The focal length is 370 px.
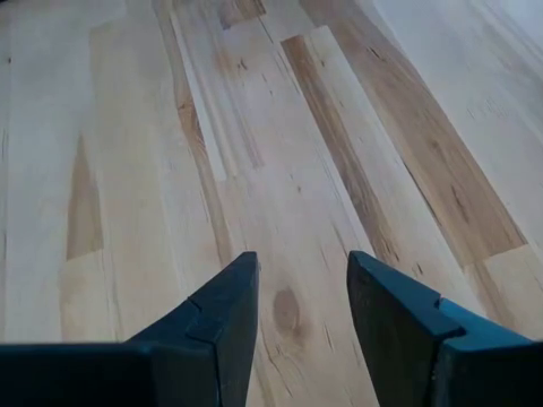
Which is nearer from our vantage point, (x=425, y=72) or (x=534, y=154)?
(x=534, y=154)

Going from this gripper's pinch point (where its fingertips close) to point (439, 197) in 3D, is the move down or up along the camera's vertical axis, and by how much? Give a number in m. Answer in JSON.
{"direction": "up", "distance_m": 0.023}

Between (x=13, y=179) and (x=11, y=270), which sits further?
(x=13, y=179)

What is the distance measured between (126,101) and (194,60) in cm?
7.1

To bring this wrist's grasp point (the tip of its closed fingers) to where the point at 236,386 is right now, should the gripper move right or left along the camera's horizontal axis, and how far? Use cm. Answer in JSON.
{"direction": "left", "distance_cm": 1.8}

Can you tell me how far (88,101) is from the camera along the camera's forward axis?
33.7 cm

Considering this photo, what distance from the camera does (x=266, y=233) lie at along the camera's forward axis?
25.4 centimetres

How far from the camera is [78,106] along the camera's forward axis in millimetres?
337

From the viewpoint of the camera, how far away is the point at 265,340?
226 mm

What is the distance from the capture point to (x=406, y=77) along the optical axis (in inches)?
11.14

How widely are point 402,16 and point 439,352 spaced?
1.049ft

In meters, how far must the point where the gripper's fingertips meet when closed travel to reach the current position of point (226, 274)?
0.031

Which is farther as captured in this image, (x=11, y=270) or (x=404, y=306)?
(x=11, y=270)

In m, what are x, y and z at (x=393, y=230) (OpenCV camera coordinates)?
(0.079, 0.017, 0.238)

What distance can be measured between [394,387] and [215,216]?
20.4cm

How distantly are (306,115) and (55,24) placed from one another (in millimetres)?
307

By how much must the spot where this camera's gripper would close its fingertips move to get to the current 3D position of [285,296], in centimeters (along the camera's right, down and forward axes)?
(-0.2, 4.1, 12.5)

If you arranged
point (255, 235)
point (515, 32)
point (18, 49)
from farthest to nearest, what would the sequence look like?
point (18, 49), point (515, 32), point (255, 235)

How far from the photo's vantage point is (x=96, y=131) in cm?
32.0

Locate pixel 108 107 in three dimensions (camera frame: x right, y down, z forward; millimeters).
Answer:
(-147, -86, 330)

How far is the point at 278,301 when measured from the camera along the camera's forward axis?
9.22 inches

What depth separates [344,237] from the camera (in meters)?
0.243

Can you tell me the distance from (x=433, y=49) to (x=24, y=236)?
358mm

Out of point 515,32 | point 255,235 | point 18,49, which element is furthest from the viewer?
point 18,49

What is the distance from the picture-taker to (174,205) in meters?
0.277

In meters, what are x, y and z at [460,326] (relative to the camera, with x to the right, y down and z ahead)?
(0.033, 0.021, 0.063)

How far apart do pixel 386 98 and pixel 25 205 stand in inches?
11.97
